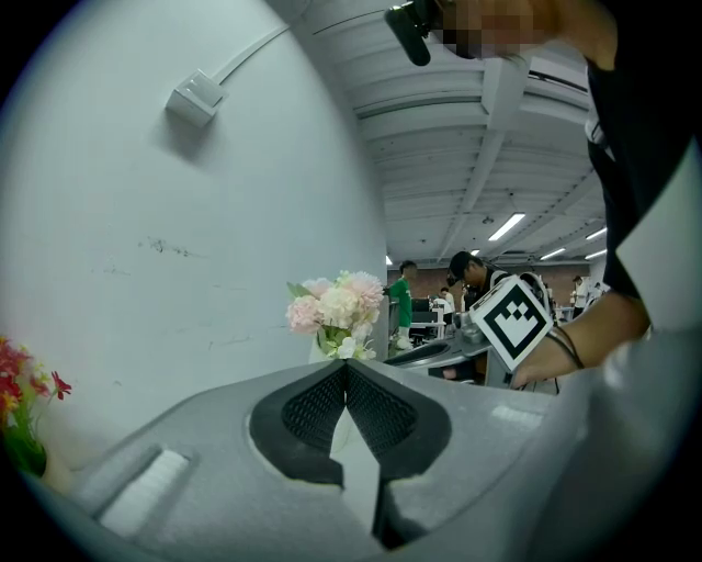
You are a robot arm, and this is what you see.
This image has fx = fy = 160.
Point (244, 276) and point (437, 284): distance in m?
=> 5.022
Point (197, 332) and point (460, 186): distance in m?
=> 2.913
Point (497, 327) and point (246, 156): distance in m?
=> 0.509
At what distance from the camera does point (497, 327) appear in m?
=> 0.116
Which lies at the greater depth: point (197, 332) or point (437, 284)?
=> point (437, 284)
Please determine whether point (238, 335) is closer to the camera than point (460, 186).
=> Yes.
